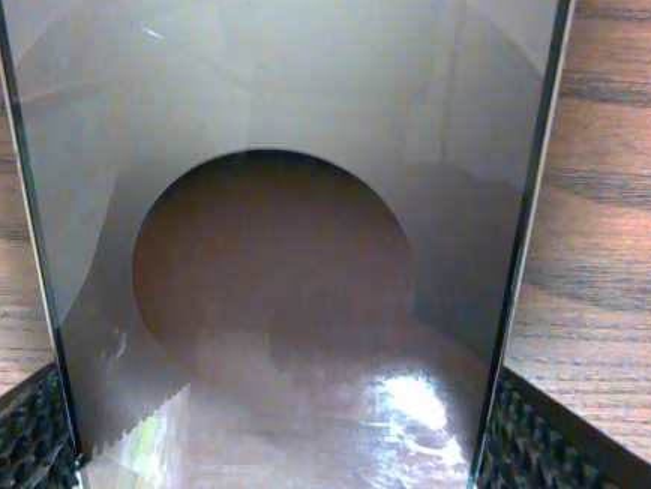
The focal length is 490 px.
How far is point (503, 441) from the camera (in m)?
0.081
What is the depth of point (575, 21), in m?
0.072
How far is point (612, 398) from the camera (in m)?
0.096
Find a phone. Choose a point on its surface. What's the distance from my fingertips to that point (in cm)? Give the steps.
Where the fingertips would meet: pixel (285, 392), depth ≈ 9.5 cm
Phone: pixel (281, 104), depth ≈ 7.0 cm
Ahead = object depth - fingertip depth = 7.0 - 9.5 = -2.5 cm
Right of the fingertips ≈ 0.0 cm
Down from the fingertips ≈ -5.0 cm
Straight-line distance = sqrt(ahead^2 + right^2 + down^2) = sqrt((-2.5)^2 + 0.0^2 + (-5.0)^2) = 5.6 cm
